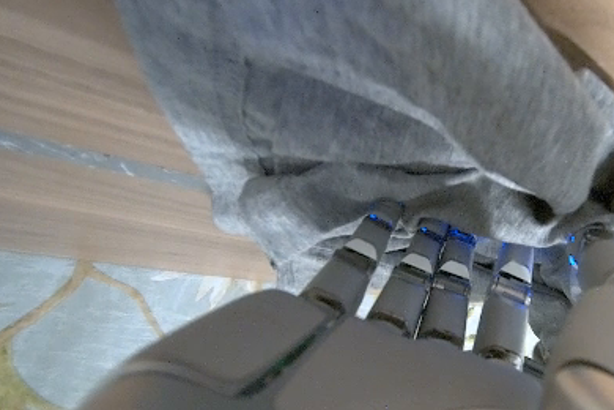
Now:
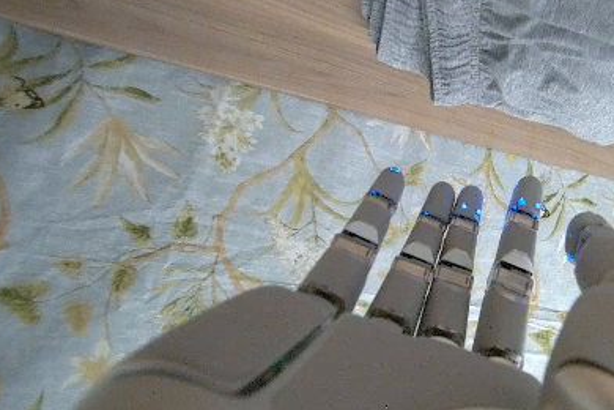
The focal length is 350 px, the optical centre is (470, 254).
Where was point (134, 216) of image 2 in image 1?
out of view
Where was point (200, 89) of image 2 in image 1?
out of view
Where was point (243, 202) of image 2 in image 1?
out of view
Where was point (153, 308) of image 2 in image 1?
out of view
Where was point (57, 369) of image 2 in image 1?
out of view
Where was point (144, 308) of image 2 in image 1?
out of view
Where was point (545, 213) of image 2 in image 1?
out of view
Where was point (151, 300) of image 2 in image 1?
out of view
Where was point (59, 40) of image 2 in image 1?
out of view
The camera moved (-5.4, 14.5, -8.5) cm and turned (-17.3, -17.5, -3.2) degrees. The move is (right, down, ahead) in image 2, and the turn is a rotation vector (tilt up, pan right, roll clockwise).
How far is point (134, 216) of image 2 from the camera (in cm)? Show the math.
Same point in image 1: out of view, so can't triangulate
Depth by eye ≈ 42.5 cm
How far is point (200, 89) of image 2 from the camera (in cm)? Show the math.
Same point in image 1: out of view, so can't triangulate
Depth by eye ≈ 45.0 cm
